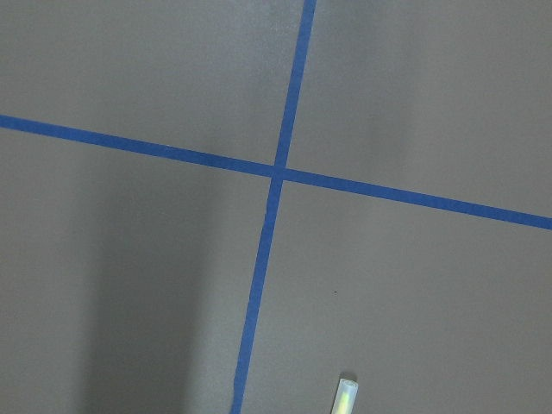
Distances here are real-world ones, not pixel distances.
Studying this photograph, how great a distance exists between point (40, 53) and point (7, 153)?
86 mm

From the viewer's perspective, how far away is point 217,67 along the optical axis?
1.095ft

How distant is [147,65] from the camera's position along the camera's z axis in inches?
13.02

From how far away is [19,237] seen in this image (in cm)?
32.5

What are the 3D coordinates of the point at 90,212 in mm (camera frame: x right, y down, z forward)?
(-153, 6, 328)

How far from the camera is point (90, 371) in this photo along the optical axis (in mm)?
328

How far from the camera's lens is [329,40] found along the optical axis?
1.112 ft

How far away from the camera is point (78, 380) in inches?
12.88

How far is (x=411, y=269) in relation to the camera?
34.2 centimetres

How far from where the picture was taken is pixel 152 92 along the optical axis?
1.086 feet

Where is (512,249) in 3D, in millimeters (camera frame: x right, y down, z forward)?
(207, 39, 347)

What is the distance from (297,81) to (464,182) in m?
0.17

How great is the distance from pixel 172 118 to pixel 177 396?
0.760 ft

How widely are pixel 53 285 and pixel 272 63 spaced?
0.26 metres

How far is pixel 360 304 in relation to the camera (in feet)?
1.11

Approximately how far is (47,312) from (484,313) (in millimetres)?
369

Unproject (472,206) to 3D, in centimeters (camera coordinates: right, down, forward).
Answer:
(17.0, 0.1, 34.5)

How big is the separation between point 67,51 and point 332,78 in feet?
0.72
